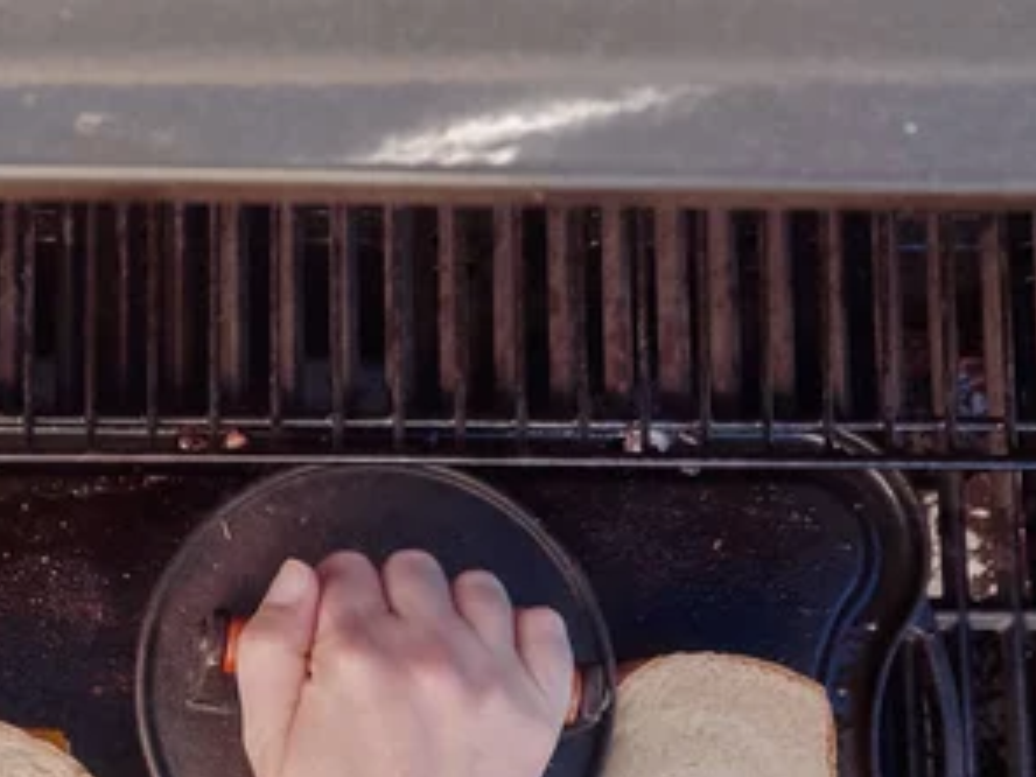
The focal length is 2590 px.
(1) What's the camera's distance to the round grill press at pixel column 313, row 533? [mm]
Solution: 984 mm.
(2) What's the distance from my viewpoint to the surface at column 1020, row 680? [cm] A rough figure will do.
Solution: 103 cm.
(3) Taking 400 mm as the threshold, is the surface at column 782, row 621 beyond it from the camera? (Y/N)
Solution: Y.
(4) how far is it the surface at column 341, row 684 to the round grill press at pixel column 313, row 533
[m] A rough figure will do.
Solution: 0.11 m.
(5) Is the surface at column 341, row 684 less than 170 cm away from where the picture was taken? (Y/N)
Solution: Y.
